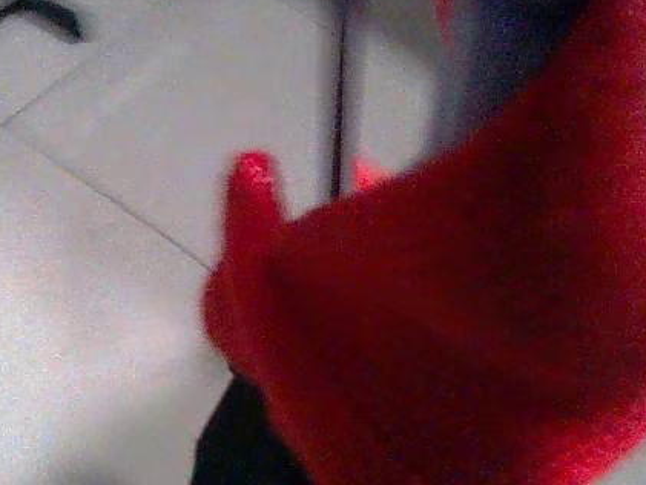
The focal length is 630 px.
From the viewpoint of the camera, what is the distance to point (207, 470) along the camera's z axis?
66mm

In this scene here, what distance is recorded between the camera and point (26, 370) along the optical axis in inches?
27.79

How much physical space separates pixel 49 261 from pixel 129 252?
101 millimetres

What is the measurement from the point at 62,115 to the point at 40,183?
0.369 feet

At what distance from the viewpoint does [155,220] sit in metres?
0.833

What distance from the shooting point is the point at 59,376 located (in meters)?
0.712

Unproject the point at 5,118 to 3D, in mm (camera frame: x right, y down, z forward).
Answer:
(-446, -173, 841)

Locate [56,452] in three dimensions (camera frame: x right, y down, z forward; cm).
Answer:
(-30.4, 23.8, 67.3)

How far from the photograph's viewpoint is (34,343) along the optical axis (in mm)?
723

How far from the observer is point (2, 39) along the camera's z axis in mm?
893

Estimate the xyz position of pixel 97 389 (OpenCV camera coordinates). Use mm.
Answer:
(-270, 175, 716)

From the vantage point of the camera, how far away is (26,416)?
2.237 ft

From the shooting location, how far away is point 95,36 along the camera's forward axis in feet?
3.078

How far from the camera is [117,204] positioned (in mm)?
827
